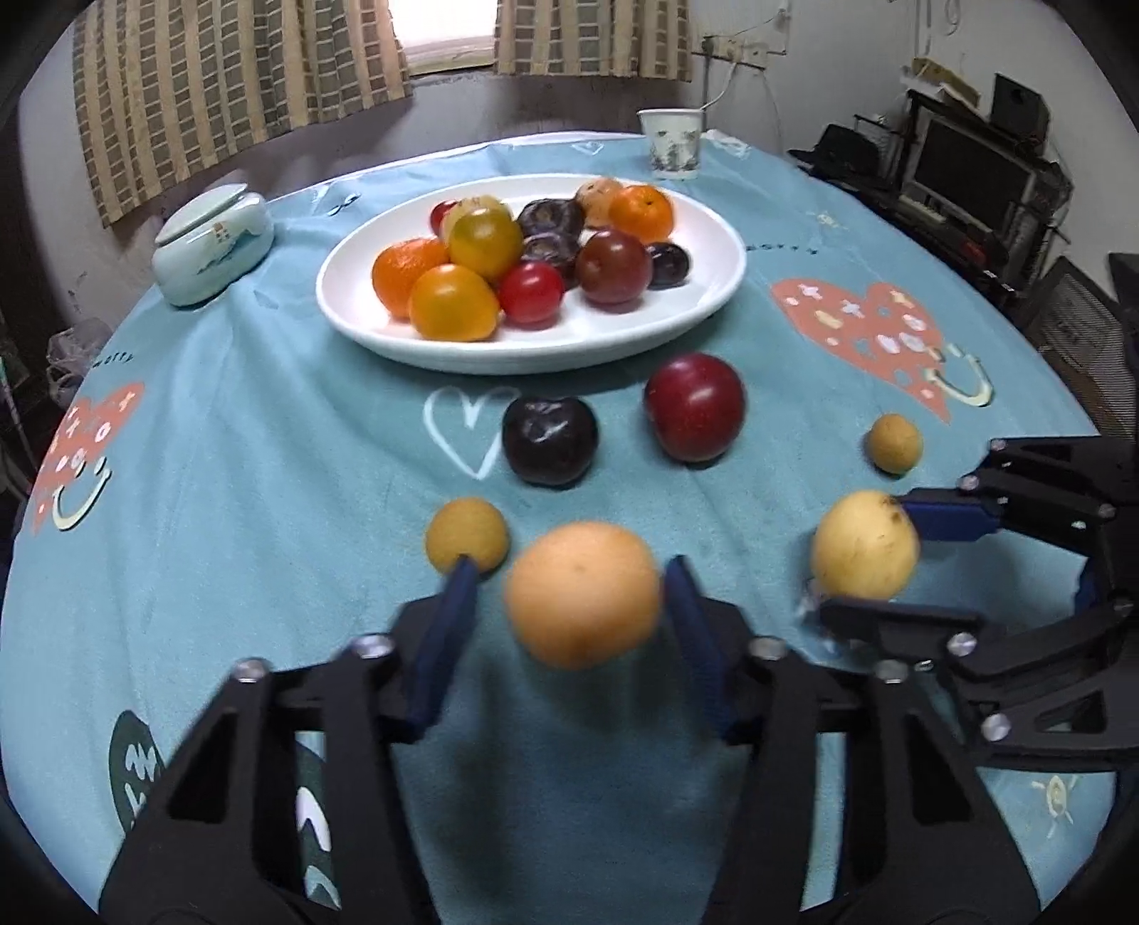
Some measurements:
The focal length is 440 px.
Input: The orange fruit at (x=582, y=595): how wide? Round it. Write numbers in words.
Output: four centimetres
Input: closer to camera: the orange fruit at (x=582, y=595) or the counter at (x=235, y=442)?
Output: the orange fruit
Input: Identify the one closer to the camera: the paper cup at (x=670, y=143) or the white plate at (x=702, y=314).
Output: the white plate
